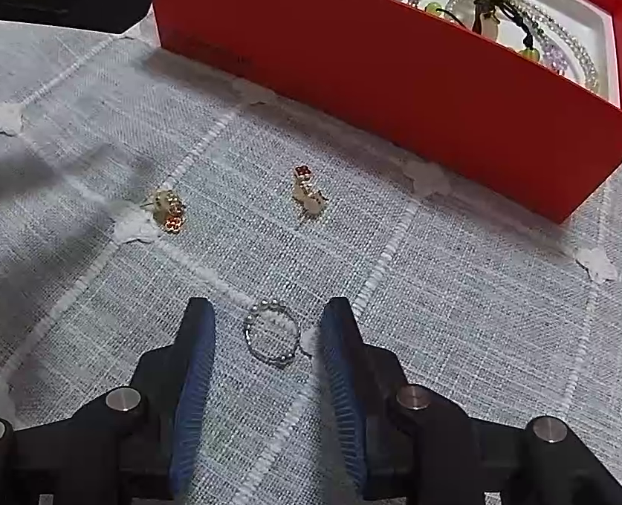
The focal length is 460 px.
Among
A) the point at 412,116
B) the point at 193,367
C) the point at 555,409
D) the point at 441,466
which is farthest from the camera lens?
the point at 412,116

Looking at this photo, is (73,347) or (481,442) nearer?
(481,442)

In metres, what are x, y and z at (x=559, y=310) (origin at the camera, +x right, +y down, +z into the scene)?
(0.083, 0.021, 0.135)

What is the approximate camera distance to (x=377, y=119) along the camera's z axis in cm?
15.5

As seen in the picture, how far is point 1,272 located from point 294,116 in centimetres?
11.5

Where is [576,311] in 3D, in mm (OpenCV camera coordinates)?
(90, 22, 135)

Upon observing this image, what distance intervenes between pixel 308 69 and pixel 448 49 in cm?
5.3

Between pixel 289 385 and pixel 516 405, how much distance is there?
67 mm

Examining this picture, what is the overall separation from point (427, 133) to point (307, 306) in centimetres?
7.2

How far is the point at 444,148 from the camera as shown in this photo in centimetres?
15.1

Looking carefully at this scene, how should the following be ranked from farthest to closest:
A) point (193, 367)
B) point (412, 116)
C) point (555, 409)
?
point (412, 116)
point (555, 409)
point (193, 367)

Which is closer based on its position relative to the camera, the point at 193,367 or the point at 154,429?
the point at 154,429

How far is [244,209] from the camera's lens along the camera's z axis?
14.1cm

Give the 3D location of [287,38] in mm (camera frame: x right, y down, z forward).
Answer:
(-7, -72, 141)

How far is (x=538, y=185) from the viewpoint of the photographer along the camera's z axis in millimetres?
143

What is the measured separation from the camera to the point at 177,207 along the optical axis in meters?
0.139

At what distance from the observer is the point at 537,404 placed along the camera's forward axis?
0.395ft

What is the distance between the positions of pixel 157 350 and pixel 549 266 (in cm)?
12.6

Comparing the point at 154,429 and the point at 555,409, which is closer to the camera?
the point at 154,429

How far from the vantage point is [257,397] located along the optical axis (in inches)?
4.59

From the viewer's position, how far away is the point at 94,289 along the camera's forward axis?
0.402 ft

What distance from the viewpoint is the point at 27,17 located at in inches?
2.65

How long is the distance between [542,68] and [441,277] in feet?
0.227
